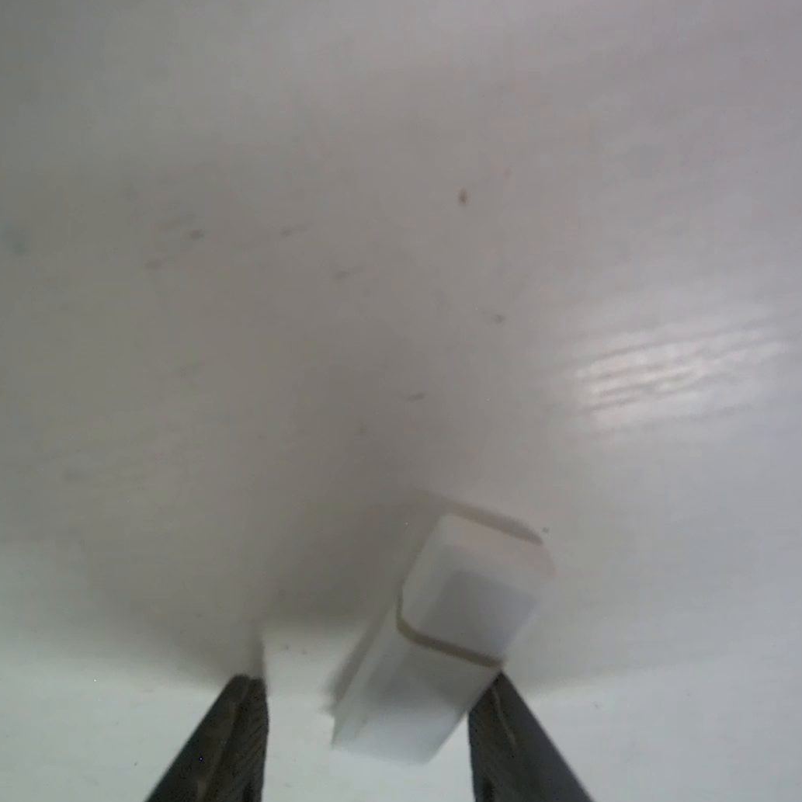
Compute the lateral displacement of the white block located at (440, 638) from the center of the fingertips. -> 10mm right.
